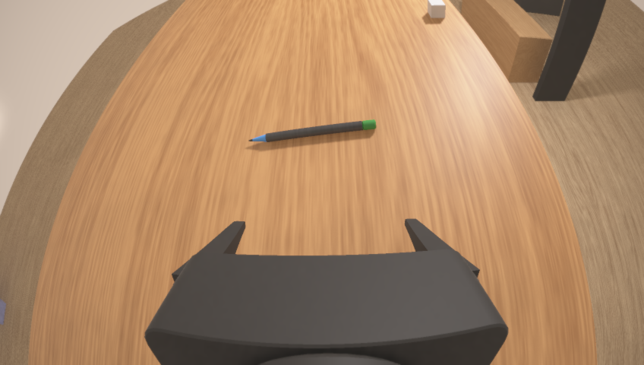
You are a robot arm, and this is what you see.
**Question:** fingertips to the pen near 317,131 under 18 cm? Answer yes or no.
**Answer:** yes

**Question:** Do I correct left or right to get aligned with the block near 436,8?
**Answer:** For the block near 436,8, it's right.

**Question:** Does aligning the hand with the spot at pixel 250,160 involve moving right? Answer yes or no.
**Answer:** no

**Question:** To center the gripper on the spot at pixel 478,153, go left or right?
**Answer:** Easy: right.

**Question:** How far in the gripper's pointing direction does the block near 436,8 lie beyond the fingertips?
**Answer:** 22.6 cm in the pointing direction.

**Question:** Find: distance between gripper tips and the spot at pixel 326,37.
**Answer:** About 27.1 cm from the spot at pixel 326,37.

